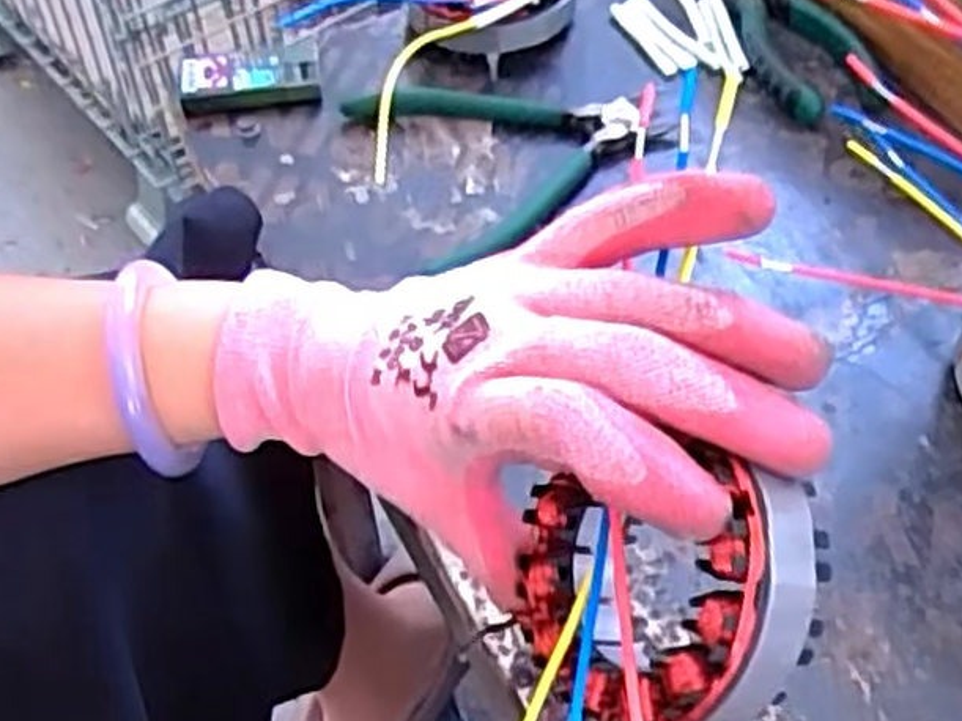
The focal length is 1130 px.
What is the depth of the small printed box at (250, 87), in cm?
55.3
